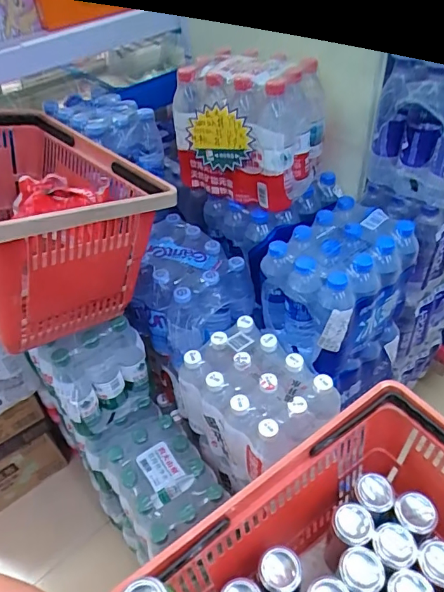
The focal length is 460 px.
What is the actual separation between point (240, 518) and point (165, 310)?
0.429m

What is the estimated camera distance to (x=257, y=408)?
72.4 cm

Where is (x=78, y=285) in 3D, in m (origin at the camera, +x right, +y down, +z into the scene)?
(-0.240, -0.017, 0.768)

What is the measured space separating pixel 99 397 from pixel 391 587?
0.597 metres

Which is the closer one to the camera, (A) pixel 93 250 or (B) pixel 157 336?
(A) pixel 93 250

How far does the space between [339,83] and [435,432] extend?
0.632 metres

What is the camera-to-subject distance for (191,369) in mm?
824

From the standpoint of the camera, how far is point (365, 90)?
85.0cm

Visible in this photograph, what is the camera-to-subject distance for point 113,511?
3.885 ft

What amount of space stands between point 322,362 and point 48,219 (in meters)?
0.534

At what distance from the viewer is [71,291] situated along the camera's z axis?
0.780 meters

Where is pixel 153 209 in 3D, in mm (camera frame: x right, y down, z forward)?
(-108, -135, 718)

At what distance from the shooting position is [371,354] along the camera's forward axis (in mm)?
957

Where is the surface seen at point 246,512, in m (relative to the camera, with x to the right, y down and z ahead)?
(0.031, 0.276, 0.585)

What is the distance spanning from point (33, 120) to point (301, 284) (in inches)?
27.64

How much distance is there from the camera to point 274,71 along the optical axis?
2.534 feet

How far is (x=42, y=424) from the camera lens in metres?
1.265

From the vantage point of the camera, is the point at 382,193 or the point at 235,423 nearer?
the point at 235,423

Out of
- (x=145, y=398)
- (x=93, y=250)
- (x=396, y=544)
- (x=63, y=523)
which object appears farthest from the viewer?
(x=63, y=523)

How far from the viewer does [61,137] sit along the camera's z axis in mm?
961

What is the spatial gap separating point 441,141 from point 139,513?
851 millimetres

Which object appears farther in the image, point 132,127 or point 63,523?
point 63,523

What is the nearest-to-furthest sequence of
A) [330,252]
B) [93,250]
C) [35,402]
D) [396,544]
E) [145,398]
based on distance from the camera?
[396,544] → [93,250] → [330,252] → [145,398] → [35,402]
